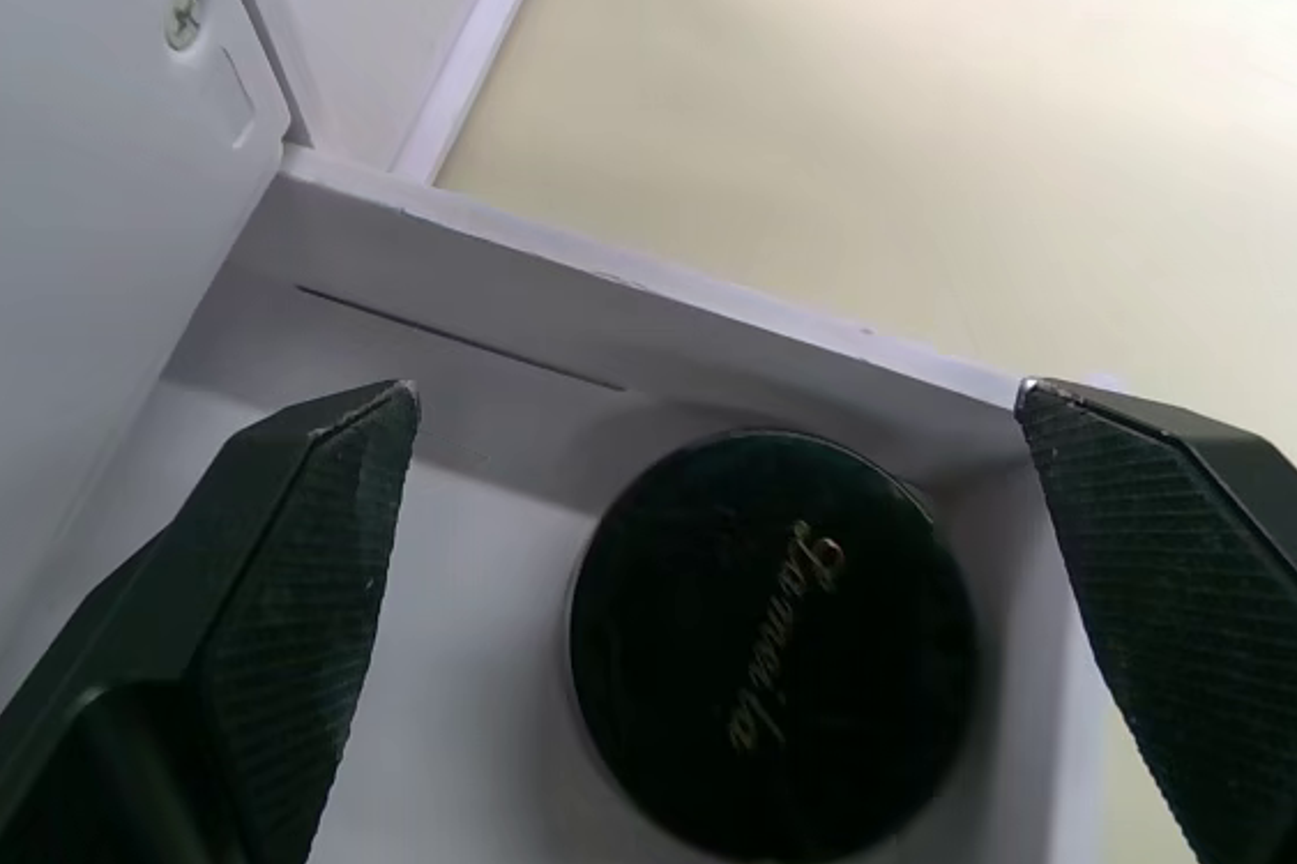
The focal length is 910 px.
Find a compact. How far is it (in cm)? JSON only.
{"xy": [772, 634], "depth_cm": 10.3}
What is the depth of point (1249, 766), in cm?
6.3
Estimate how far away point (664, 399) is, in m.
0.135
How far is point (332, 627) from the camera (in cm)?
7.4
